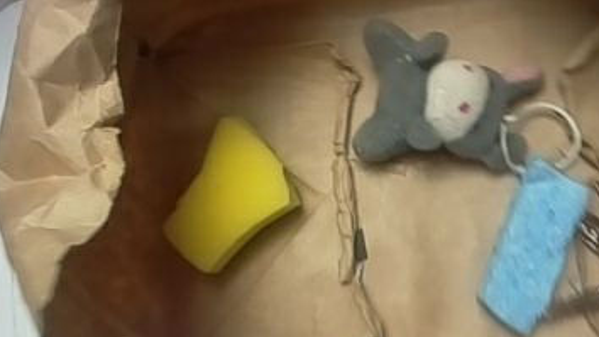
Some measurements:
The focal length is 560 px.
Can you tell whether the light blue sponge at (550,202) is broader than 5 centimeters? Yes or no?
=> no
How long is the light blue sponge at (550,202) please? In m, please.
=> 0.067 meters
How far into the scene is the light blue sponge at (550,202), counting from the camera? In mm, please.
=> 233 millimeters
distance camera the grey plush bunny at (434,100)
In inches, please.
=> 8.7 inches
